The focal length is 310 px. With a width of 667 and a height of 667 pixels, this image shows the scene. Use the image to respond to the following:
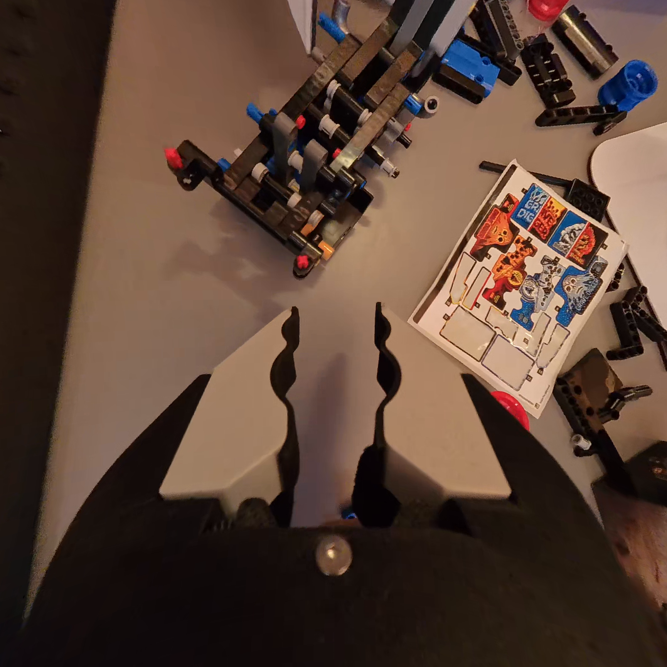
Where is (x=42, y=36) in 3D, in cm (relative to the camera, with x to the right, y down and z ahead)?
(-14.6, -14.9, 16.1)

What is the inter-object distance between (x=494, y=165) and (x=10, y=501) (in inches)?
12.86

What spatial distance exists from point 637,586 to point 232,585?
0.879ft

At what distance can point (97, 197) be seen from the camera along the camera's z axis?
0.173 meters

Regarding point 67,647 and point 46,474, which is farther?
point 46,474

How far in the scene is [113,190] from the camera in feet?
0.575

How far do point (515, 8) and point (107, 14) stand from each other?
291 millimetres

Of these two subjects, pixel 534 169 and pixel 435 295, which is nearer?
pixel 435 295

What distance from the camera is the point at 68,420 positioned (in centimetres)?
15.5

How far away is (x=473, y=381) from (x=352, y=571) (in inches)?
2.43

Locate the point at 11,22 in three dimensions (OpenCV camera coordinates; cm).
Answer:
(-15.9, -15.3, 15.8)

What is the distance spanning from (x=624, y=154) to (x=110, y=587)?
374mm

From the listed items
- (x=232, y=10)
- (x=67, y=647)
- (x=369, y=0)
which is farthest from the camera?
(x=369, y=0)

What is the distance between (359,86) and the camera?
160 mm

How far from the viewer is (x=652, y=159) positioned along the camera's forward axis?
24.8 cm

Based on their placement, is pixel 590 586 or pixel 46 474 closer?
pixel 590 586

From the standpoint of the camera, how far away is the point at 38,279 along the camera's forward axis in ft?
0.481

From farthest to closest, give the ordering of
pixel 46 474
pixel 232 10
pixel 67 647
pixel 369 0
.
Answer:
pixel 369 0
pixel 232 10
pixel 46 474
pixel 67 647

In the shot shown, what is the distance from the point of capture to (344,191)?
0.148m

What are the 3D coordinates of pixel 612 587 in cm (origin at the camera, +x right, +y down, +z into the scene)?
(4.4, 4.0, 4.8)

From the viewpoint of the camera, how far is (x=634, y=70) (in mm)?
241

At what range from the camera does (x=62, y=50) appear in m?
0.163

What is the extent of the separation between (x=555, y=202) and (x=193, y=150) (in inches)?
9.31
